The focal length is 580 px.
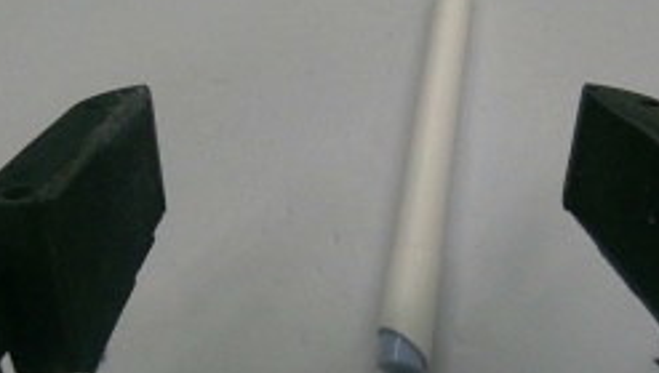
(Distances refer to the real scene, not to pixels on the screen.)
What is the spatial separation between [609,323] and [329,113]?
10.5 cm

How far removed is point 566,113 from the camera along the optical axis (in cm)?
17.5

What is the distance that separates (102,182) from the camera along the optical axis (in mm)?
85

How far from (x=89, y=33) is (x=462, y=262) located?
0.642 ft

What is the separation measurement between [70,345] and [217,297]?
0.278ft

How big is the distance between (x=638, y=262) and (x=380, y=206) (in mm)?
85

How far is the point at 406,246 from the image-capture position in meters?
0.150

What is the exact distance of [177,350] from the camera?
15.4 cm

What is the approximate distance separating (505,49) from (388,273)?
9.6 centimetres

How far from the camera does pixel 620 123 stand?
0.302ft

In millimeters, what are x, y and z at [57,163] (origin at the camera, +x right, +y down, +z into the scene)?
(-37, -3, 79)

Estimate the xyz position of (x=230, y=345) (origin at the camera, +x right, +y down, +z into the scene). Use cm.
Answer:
(-2.6, 4.1, 15.2)

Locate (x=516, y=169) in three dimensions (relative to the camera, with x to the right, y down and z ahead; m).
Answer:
(0.054, -0.005, 0.166)

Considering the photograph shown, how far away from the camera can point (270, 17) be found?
23.5 centimetres

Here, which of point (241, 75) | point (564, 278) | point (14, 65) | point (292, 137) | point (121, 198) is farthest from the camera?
point (14, 65)

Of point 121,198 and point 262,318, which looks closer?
point 121,198

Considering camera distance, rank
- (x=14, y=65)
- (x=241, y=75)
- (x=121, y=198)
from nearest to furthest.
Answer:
(x=121, y=198) → (x=241, y=75) → (x=14, y=65)

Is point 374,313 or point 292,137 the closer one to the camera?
point 374,313

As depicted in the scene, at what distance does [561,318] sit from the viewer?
0.139 m

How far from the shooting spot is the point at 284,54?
0.219 meters

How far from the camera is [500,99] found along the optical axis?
0.184 meters

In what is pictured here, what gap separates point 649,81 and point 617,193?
102 millimetres

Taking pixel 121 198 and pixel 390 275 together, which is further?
pixel 390 275
